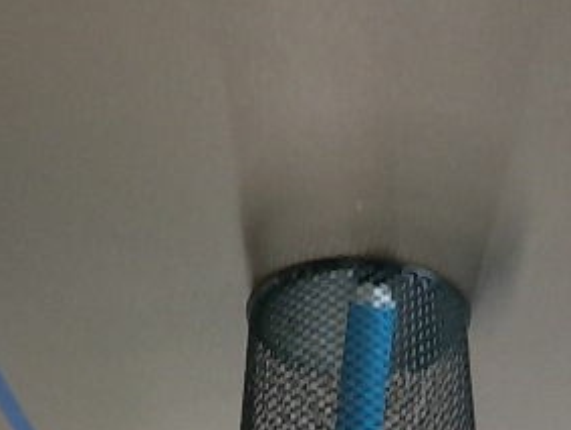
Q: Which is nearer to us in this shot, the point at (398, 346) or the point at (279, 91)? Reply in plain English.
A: That's the point at (279, 91).
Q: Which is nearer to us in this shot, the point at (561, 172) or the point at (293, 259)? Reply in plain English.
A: That's the point at (561, 172).
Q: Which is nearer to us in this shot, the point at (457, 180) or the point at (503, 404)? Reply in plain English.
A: That's the point at (457, 180).
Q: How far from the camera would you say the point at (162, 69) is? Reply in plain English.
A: 10.1 inches.
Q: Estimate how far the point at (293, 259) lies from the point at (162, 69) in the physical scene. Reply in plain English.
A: About 4.0 inches, straight-line.
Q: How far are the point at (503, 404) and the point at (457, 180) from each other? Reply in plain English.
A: Straight line: 6.6 inches.
